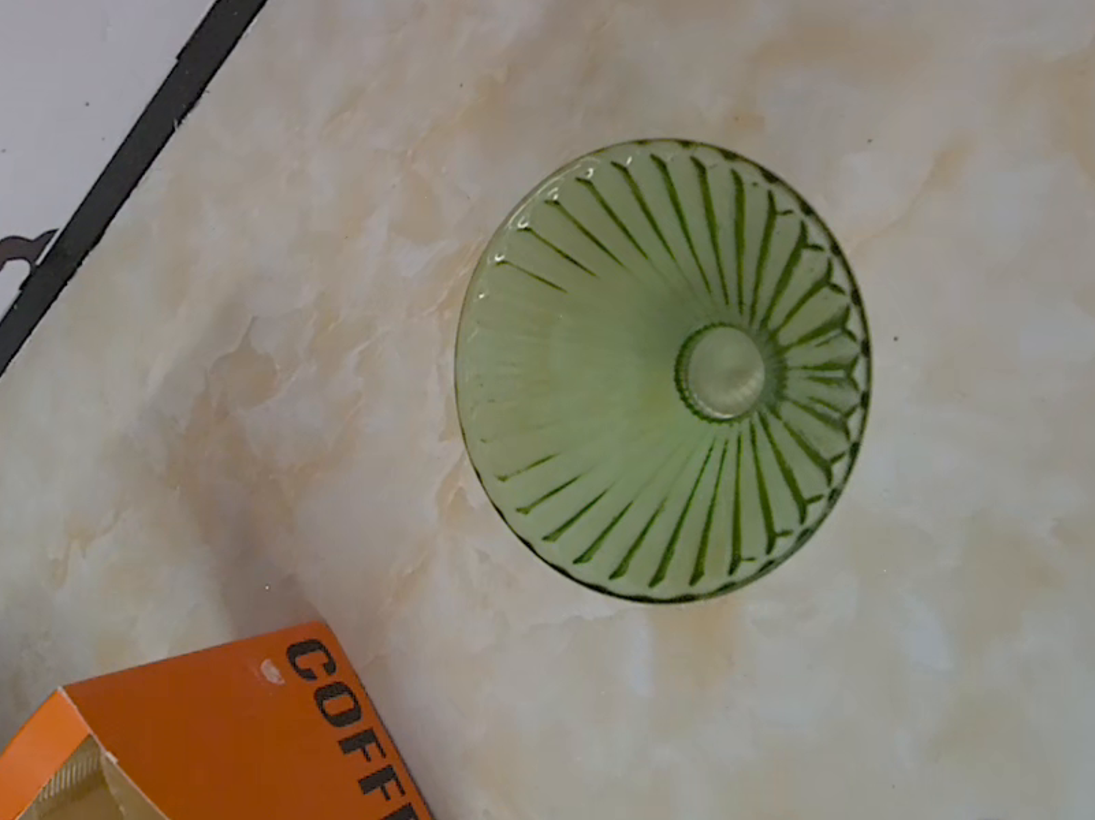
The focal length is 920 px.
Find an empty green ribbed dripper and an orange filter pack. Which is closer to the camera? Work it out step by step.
Empty green ribbed dripper: at (659, 369), depth ~ 24.1 cm
Orange filter pack: at (263, 789), depth ~ 27.0 cm
Comparison: 24.1 < 27.0
Answer: empty green ribbed dripper
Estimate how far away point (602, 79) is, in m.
0.30
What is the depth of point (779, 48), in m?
0.27
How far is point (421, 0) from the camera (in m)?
0.33
